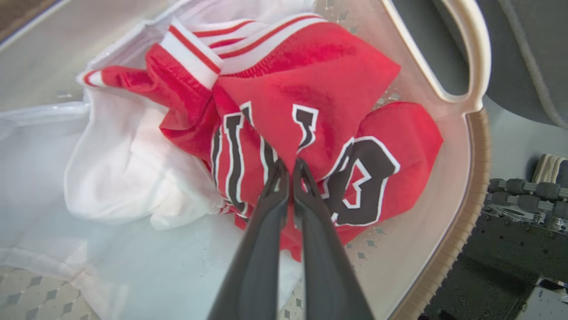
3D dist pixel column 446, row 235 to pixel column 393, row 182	6 centimeters
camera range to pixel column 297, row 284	20 centimeters
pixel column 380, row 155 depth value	13 centimeters
